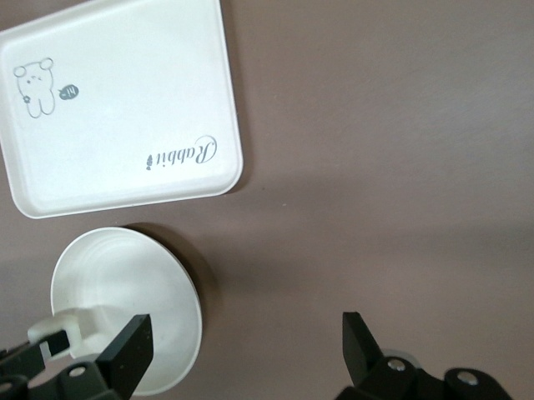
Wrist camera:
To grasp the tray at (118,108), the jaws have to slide left.
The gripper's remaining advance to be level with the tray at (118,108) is 20.9 cm.
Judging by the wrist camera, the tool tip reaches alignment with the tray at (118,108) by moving up.
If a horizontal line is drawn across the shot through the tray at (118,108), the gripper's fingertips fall below it.
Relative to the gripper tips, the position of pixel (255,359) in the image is lower.
